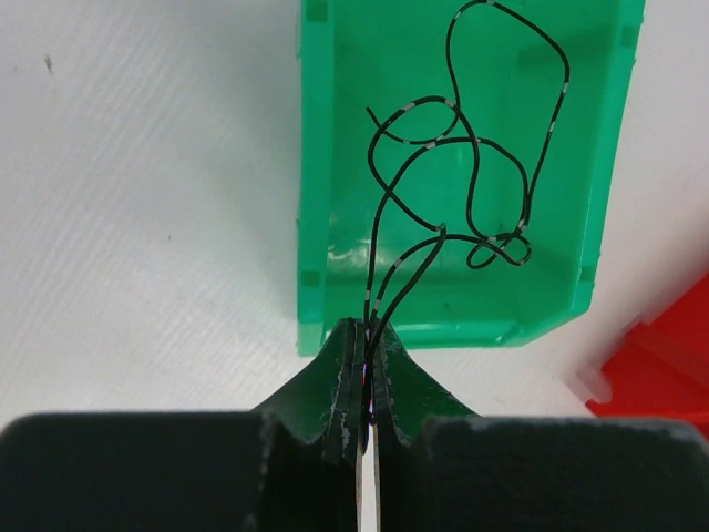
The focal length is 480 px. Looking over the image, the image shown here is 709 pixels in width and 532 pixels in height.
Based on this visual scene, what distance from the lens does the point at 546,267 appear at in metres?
0.21

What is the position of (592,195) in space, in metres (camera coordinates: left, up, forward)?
(-0.091, 0.027, 0.180)

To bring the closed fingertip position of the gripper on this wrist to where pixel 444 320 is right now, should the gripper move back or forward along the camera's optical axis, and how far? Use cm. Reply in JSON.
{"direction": "forward", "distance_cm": 7.9}

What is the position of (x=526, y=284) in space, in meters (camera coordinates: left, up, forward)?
(-0.082, -0.009, 0.227)

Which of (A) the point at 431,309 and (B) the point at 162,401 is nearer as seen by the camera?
(A) the point at 431,309

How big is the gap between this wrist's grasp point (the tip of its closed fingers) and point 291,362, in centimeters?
12.9

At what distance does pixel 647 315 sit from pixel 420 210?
0.571ft

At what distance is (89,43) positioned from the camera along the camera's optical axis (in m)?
0.21

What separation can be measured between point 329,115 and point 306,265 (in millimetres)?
51

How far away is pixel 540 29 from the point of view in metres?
0.20

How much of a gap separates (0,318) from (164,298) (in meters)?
0.07

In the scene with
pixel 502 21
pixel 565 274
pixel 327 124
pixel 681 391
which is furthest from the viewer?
pixel 681 391

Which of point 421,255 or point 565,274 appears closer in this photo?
point 565,274

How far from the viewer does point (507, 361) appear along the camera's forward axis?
29.2cm

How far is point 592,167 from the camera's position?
178 millimetres

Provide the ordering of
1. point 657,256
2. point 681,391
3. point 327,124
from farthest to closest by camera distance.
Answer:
point 657,256 > point 681,391 > point 327,124

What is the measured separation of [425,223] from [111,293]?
16.0 centimetres

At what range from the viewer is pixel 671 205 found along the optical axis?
10.99 inches

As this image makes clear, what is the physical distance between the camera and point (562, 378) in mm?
304

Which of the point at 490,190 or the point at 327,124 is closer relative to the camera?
the point at 327,124

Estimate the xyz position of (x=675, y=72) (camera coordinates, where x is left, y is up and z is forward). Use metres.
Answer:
(-0.176, 0.106, 0.255)

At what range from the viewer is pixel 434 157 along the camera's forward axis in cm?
24.2

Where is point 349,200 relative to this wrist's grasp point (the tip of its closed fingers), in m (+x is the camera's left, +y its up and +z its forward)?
(0.007, 0.053, 0.092)

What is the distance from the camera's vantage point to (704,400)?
233 millimetres

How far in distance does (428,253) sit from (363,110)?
0.264 feet

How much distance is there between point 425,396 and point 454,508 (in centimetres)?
5.6

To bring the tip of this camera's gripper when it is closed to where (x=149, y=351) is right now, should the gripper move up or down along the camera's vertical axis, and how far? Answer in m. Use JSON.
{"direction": "down", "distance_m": 0.024}
